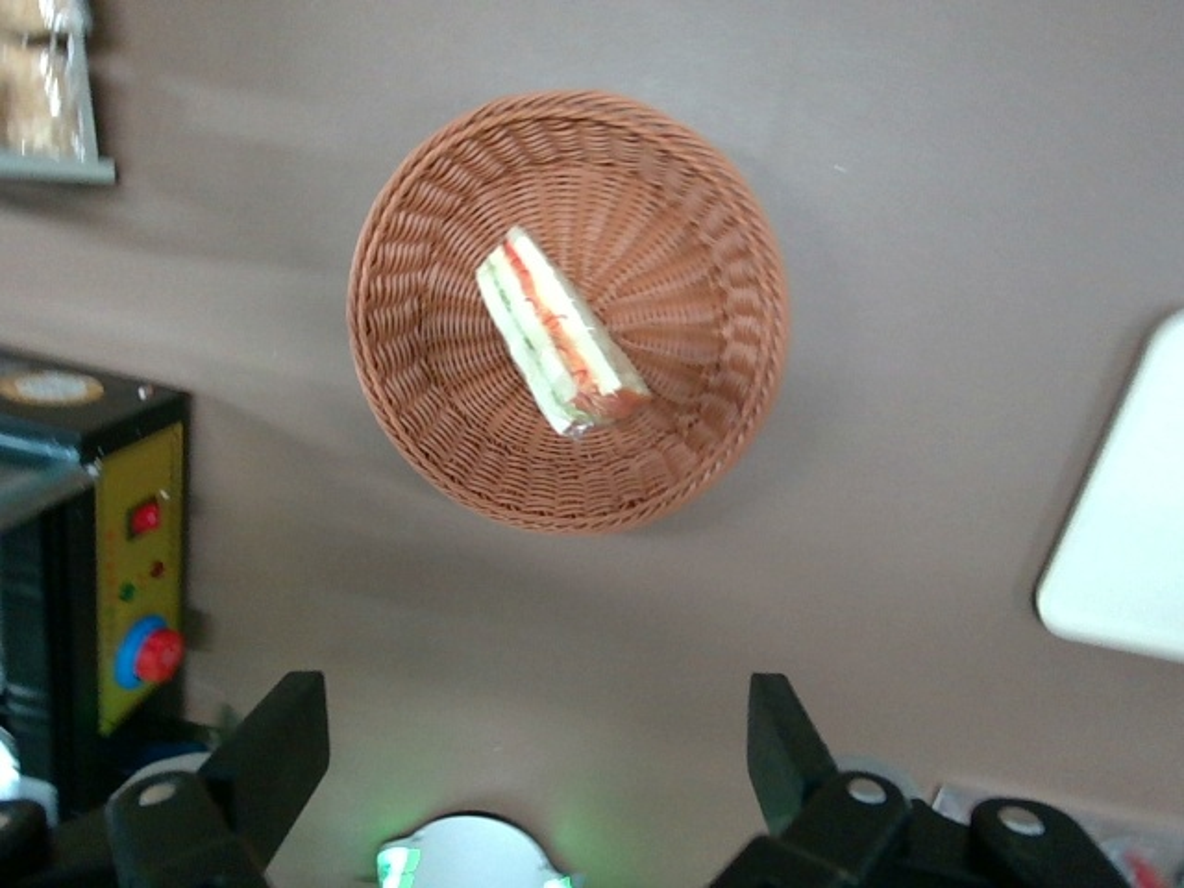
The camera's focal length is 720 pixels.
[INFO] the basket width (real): 11.5 in
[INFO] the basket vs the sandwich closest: the sandwich
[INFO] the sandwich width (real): 2.3 in
